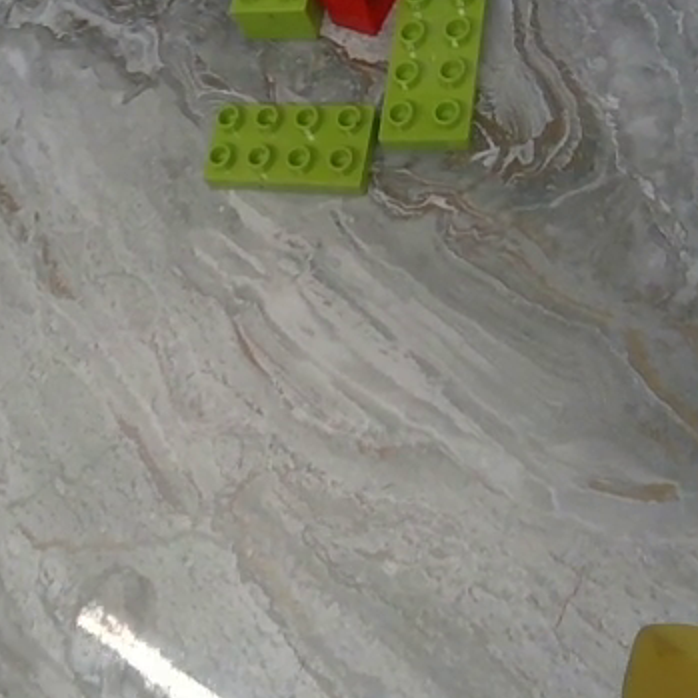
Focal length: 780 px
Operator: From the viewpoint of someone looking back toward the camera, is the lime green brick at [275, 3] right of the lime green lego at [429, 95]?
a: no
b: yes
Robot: b
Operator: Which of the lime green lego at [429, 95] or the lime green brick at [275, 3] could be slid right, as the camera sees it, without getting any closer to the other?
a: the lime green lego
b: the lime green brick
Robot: a
